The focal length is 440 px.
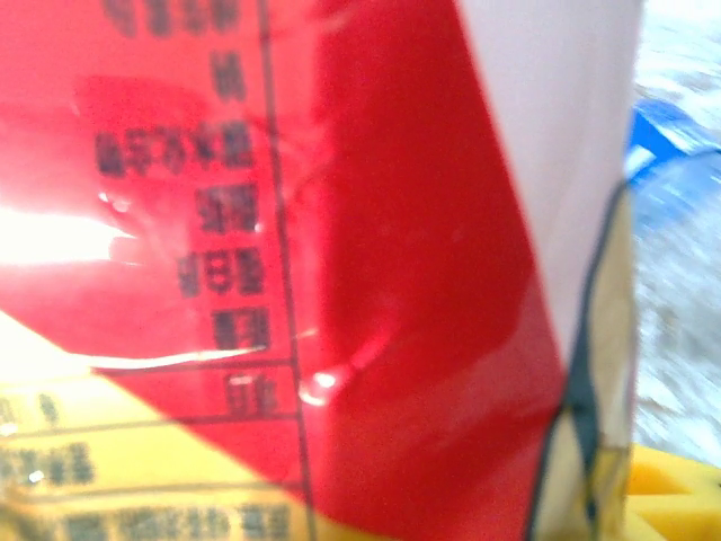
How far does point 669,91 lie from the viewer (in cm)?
30.1

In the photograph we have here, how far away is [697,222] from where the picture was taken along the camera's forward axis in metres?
0.256

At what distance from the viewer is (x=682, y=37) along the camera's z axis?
0.317m

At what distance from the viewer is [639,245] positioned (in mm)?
264

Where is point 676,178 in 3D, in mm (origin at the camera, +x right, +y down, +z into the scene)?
(158, -46, 219)

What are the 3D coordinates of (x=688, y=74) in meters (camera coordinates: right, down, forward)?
(0.226, -0.135, 0.301)

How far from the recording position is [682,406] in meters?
0.221

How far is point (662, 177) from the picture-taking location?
21.7cm

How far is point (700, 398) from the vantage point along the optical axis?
0.219 metres

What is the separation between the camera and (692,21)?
12.57 inches

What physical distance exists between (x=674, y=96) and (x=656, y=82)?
1.8cm

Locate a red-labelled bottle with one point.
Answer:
(372, 224)
